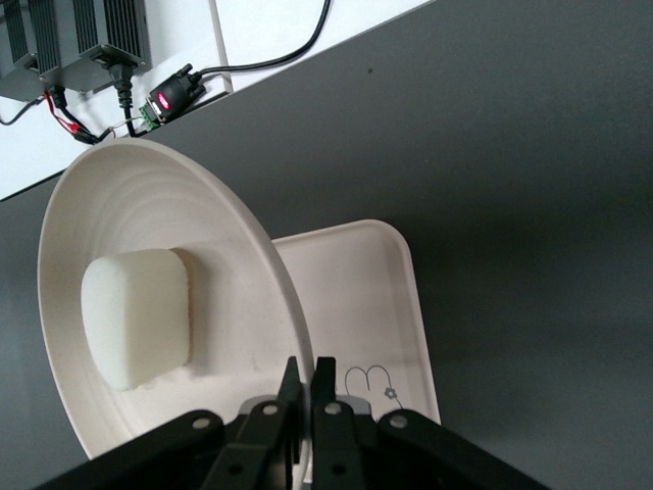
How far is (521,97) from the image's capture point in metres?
0.28

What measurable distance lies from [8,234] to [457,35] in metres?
0.64

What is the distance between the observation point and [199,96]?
1.377 ft

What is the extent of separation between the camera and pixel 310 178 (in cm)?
35.5

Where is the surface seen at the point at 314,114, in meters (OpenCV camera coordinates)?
(-0.013, -0.117, 0.351)

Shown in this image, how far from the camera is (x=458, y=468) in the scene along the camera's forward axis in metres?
0.09

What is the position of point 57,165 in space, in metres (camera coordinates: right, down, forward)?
(-0.363, -0.108, 0.523)

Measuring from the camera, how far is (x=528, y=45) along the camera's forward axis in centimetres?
27.8

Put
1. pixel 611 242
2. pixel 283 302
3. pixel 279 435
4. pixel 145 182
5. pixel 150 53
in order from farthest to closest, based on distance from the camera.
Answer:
pixel 150 53 > pixel 611 242 > pixel 145 182 > pixel 283 302 > pixel 279 435

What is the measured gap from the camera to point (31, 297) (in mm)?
545

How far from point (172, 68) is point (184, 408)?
371 mm

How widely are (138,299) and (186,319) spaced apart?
1.02 inches

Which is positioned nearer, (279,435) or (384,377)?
(279,435)

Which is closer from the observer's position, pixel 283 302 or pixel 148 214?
pixel 283 302

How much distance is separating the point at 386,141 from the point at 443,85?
0.197ft

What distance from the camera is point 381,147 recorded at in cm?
32.7

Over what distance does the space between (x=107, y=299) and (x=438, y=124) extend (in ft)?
0.84

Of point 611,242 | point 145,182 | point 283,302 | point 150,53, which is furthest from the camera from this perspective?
point 150,53

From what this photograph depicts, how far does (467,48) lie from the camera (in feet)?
0.97

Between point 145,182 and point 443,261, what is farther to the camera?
point 443,261

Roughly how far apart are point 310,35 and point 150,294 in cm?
28.5

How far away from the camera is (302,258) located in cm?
35.3

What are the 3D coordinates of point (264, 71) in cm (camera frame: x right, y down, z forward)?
(-6.2, -16.9, 38.0)
